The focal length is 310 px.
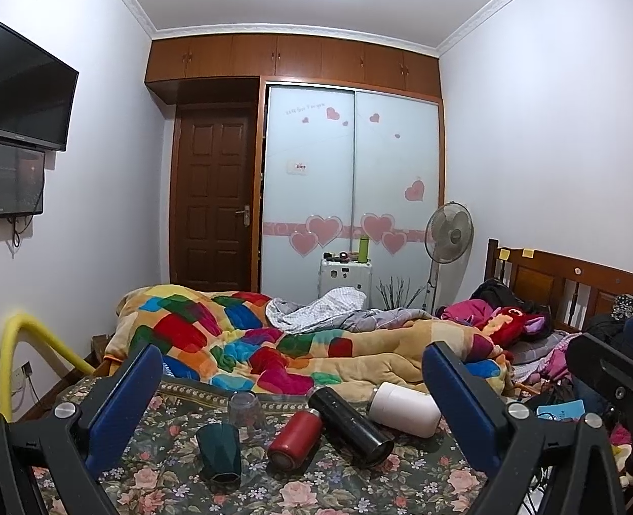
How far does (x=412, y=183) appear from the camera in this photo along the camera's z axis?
241.4 cm

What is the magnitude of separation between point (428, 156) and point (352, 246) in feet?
3.287

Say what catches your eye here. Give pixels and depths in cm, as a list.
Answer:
- dark floral-patterned bedspread (291, 512): 33.3 cm
- frosted heart-decorated wardrobe (352, 182): 236.7 cm

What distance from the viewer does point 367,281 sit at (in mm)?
2126

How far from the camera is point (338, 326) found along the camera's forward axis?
110.6 centimetres

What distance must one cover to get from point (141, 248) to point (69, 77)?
163.4 cm

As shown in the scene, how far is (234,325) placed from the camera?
3.792 ft

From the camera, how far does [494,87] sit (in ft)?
5.173

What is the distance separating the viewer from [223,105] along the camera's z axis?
269.6 centimetres

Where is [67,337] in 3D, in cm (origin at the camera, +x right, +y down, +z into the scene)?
(-133.0, 43.9, 124.3)

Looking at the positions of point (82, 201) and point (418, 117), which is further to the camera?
point (418, 117)

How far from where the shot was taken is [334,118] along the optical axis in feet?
7.459

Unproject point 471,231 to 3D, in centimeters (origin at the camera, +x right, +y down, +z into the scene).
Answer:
(109.7, -18.1, 200.2)

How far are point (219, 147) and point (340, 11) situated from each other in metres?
1.678

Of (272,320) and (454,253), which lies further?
(454,253)

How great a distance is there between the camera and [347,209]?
7.855 feet

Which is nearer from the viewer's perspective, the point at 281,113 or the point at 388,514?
the point at 388,514

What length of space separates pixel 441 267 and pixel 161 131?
2842 millimetres
